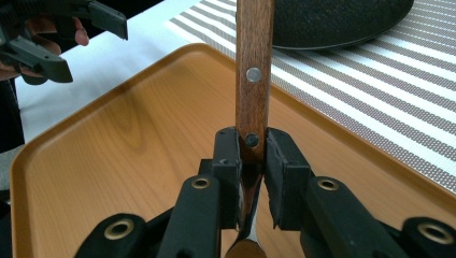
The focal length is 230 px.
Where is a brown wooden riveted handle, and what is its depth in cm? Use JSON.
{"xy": [255, 36], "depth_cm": 8.4}
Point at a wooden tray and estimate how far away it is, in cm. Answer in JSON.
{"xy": [108, 165], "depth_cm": 24.0}
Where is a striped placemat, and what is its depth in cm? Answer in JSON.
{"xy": [379, 83], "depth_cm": 22.4}
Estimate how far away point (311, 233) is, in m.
0.068
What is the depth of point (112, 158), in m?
0.244
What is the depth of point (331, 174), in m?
0.179
